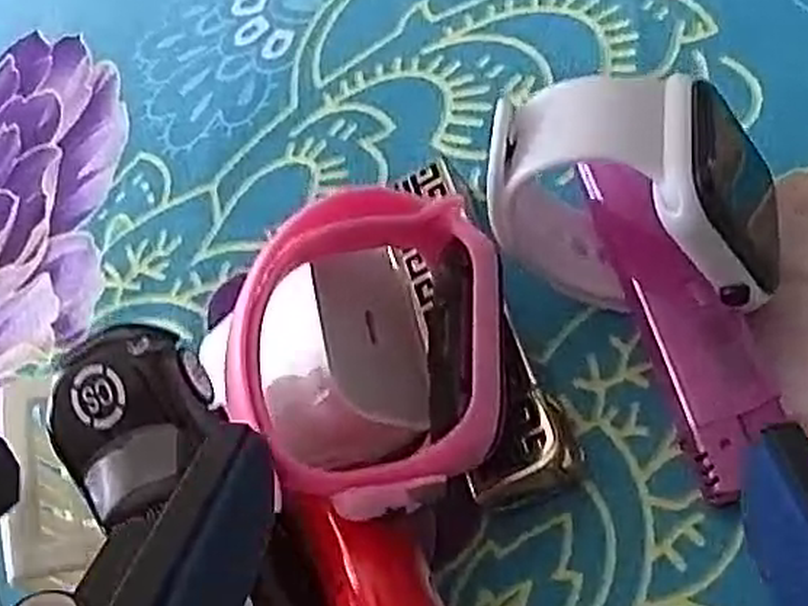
- Tell me how wide the pink watch at (355, 217) is. Answer in cm. Round it.
- 5 cm.
